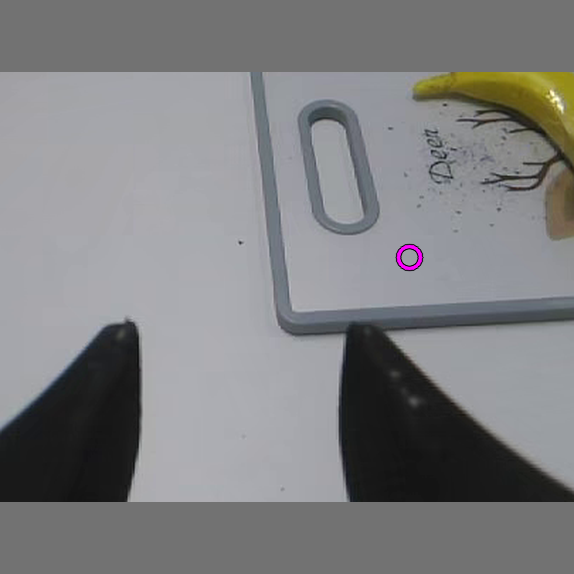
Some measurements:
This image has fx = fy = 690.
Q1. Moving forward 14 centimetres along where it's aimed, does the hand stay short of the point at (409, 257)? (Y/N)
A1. Y.

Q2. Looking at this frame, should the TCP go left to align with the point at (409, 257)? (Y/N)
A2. N.

